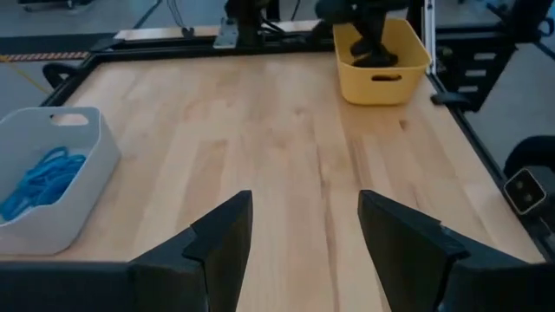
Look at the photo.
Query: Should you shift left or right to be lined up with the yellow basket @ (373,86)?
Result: Right.
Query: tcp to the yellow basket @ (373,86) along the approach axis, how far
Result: About 0.374 metres.
